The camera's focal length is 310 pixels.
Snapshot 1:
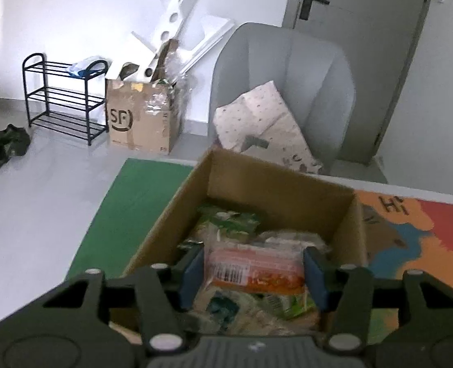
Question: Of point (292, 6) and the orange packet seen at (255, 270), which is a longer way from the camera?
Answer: point (292, 6)

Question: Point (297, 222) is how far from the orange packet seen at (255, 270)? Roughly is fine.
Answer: about 0.2 m

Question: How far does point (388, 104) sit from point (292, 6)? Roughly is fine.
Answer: about 0.9 m

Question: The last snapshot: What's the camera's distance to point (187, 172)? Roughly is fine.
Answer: about 0.4 m

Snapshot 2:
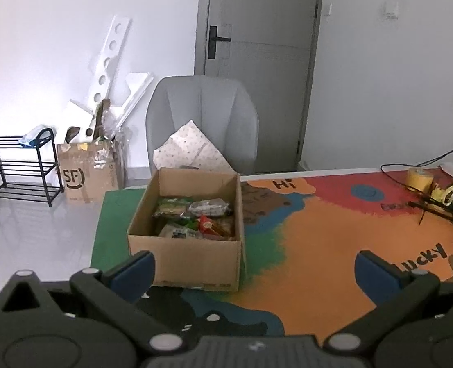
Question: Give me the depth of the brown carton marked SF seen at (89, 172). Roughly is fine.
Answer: about 1.8 m

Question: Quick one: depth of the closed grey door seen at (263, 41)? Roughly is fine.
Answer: about 2.0 m

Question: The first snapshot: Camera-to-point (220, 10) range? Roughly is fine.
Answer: about 1.6 m

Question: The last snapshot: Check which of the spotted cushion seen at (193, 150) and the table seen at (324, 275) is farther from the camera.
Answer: the spotted cushion

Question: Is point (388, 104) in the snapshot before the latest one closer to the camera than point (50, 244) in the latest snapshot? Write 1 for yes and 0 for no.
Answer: 0

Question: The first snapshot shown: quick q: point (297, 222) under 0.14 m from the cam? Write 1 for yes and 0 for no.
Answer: 0

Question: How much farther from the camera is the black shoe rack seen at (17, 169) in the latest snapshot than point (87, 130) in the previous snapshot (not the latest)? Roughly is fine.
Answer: 0.3 m

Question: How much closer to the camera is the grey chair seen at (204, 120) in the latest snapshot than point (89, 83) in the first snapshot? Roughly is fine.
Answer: 0.4 m

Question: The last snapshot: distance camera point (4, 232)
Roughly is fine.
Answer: about 1.6 m

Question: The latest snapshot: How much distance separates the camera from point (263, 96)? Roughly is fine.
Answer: about 2.2 m

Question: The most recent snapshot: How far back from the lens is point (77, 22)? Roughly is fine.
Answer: about 1.6 m

